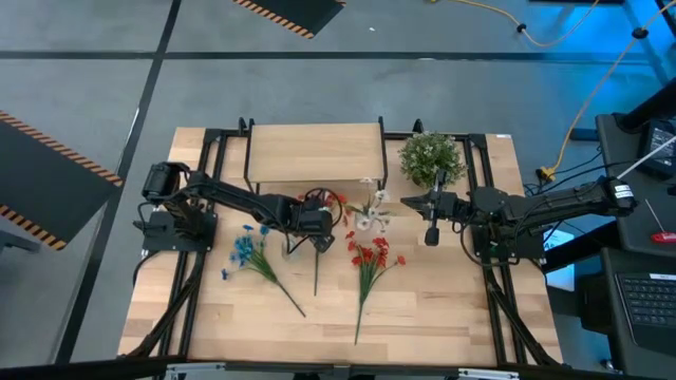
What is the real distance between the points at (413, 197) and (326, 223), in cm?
22.4
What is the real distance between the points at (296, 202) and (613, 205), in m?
0.708
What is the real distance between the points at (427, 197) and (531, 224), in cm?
30.3
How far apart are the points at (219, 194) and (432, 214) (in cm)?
49.4
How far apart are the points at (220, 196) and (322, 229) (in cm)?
24.0
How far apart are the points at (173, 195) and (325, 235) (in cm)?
38.7
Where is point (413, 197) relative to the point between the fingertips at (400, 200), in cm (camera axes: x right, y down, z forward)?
2.9, -0.6, -1.2
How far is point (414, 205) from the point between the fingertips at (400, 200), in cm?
3.7
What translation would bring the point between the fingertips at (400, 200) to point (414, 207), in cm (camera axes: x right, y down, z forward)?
3.0, 1.8, -1.9
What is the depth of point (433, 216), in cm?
82.3
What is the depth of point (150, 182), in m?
0.677
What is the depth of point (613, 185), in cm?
76.9
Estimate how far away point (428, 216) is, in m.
0.814
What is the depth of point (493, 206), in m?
0.717
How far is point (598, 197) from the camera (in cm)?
72.8
